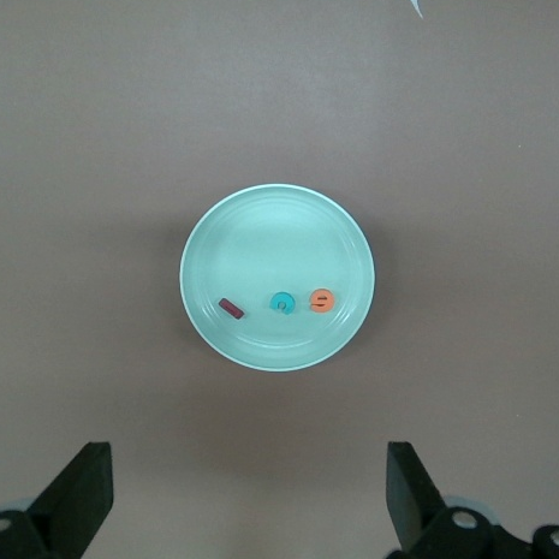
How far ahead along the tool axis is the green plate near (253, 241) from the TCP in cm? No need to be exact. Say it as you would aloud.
thirty-three centimetres
